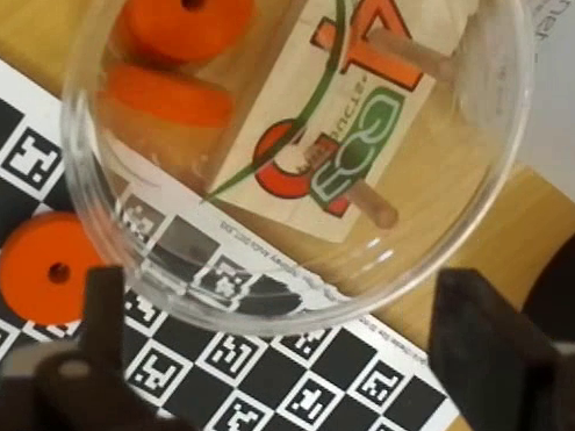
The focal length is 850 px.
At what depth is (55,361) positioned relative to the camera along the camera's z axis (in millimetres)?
120

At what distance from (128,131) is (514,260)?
0.529ft

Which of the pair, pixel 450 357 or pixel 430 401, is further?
pixel 430 401

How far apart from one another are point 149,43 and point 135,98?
0.72 inches

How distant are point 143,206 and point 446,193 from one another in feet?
0.358

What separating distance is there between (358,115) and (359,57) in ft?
0.063

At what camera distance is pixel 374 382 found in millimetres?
331

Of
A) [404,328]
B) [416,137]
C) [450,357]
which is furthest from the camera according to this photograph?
[404,328]

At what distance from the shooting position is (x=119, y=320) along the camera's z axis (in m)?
0.138

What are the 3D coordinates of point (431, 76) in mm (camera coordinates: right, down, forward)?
(45, -45, 286)

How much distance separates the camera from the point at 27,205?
254 mm

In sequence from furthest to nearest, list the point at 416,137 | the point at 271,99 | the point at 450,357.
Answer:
1. the point at 416,137
2. the point at 271,99
3. the point at 450,357

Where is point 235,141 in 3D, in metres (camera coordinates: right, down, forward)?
(-0.017, -0.023, 0.269)

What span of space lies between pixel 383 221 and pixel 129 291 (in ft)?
0.302

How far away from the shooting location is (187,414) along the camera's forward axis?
11.95 inches

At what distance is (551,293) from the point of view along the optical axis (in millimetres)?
344

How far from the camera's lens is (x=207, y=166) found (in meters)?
0.274

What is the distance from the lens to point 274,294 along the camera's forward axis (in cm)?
30.1

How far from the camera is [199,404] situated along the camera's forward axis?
0.997 ft

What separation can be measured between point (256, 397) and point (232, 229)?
2.64 inches

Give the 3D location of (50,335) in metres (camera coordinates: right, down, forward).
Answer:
(-0.077, 0.040, 0.272)

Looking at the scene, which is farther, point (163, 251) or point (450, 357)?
point (163, 251)
